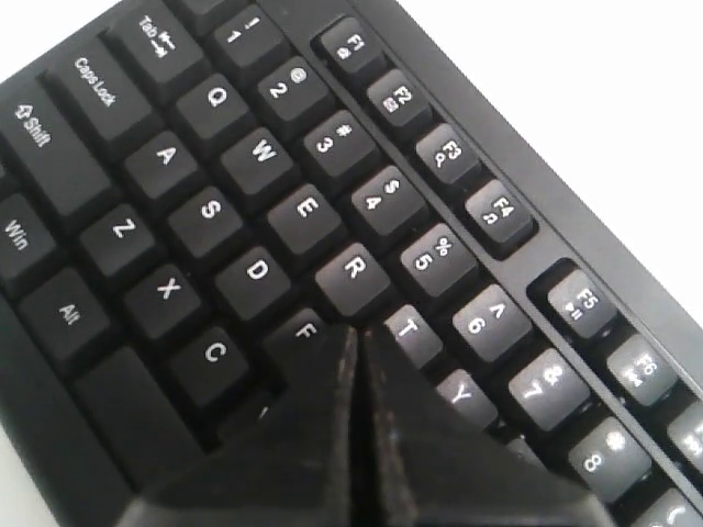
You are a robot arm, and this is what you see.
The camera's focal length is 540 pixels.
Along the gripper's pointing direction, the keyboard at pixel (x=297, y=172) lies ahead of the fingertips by 3 centimetres.
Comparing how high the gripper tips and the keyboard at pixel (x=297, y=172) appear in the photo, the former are lower.
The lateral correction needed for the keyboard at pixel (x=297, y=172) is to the left.
